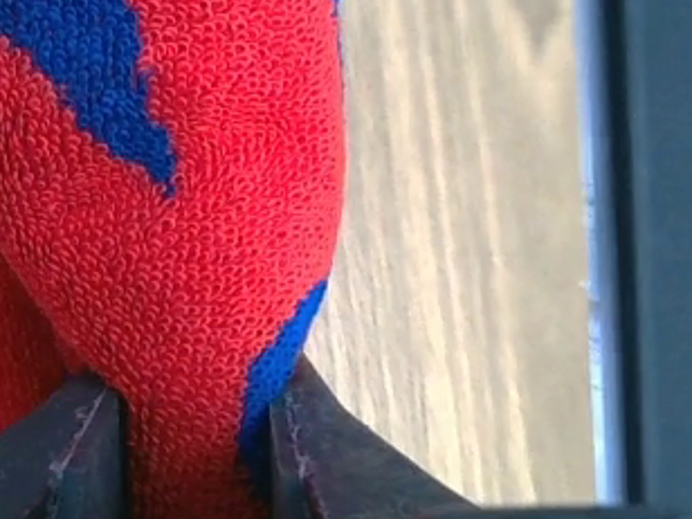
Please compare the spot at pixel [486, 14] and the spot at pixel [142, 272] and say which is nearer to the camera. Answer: The spot at pixel [142, 272].
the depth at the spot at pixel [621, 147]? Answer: Around 237 millimeters.
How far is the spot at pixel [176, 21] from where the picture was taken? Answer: Around 107 millimeters.
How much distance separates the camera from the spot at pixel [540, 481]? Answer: Around 233 millimeters.
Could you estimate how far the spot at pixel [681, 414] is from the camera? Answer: Around 265 millimeters.
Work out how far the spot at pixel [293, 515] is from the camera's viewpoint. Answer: Around 82 millimeters.
